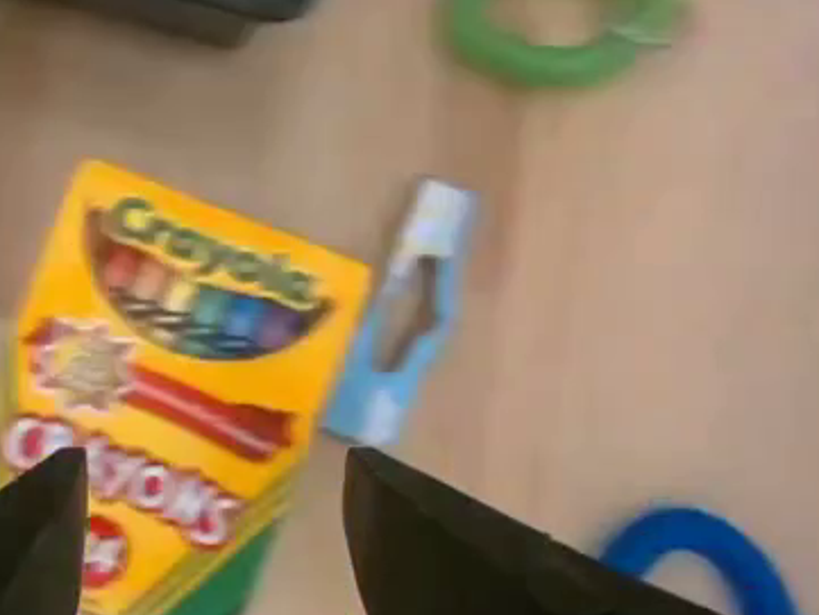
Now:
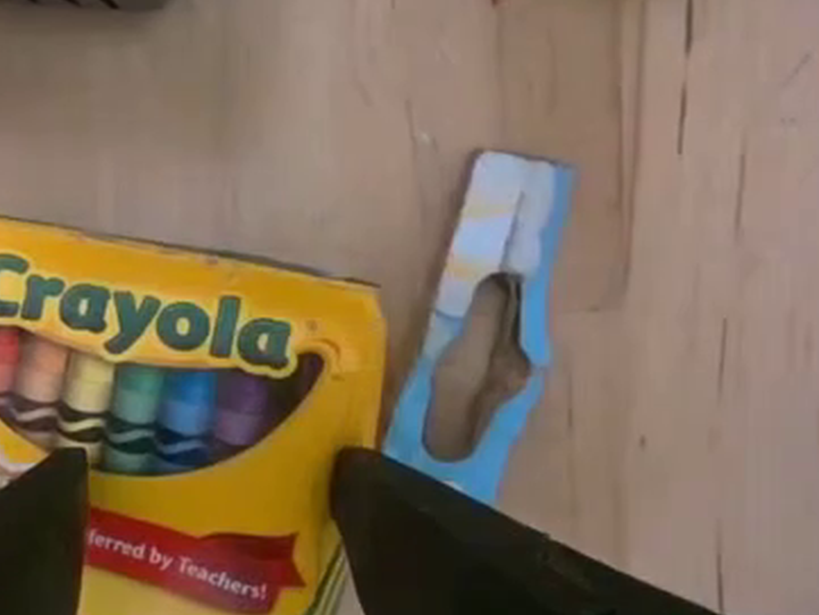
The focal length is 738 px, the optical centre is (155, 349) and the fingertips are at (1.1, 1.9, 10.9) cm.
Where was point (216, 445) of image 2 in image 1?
[253, 346]
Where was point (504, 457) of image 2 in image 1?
[420, 373]
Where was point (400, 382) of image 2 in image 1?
[364, 318]
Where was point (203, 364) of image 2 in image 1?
[254, 293]
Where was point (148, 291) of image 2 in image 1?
[227, 241]
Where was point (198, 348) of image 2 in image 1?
[253, 283]
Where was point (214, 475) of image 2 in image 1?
[248, 365]
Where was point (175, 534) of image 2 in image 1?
[216, 400]
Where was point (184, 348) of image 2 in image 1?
[244, 281]
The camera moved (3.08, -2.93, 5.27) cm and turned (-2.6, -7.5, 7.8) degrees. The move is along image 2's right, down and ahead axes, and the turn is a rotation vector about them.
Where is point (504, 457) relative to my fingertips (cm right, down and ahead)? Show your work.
Same point in image 1: (420, 373)
Lens distortion: small
With the camera's turn undone = (420, 373) rotated by (2.6, 7.5, -7.8) degrees = (534, 295)
Disparity in y = 295 - 457 = -162 px
Pixels from centre = 295 - 349 = -54 px
Depth = (focal length * move down - pixels from centre * move ahead) / disparity = (738 * (-2.93) - (-54) * 5.27) / (-162) = (-2162.34 - (-284.58)) / (-162) = -1877.76 / (-162) = 11.6 cm
Right of the camera = (x - centre x) * depth / focal length = (504 - 155) * 11.6 / 738 = 5.5 cm
Down from the camera = (y - centre y) * depth / focal length = (457 - 349) * 11.6 / 738 = 1.7 cm
Offset = (right, down, depth) - fingertips = (5.5, 1.7, 11.6) - (1.1, 1.9, 10.9) = (4.4, -0.2, 0.7) cm
Between the fingers? maybe
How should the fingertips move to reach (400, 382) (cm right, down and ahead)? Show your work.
Same point in image 1: (364, 318)
Lens distortion: small
With the camera's turn undone = (364, 318) rotated by (2.6, 7.5, -7.8) degrees = (465, 246)
Disparity in y = 246 - 382 = -136 px
Pixels from centre = 246 - 349 = -103 px
Depth = (focal length * move down - pixels from centre * move ahead) / disparity = (738 * (-2.93) - (-103) * 5.27) / (-136) = (-2162.34 - (-542.81)) / (-136) = -1619.53 / (-136) = 11.9 cm
Right of the camera = (x - centre x) * depth / focal length = (400 - 155) * 11.9 / 738 = 4.0 cm
Down from the camera = (y - centre y) * depth / focal length = (382 - 349) * 11.9 / 738 = 0.5 cm
Offset = (right, down, depth) - fingertips = (4.0, 0.5, 11.9) - (1.1, 1.9, 10.9) = (2.9, -1.4, 1.0) cm
Between the fingers? maybe
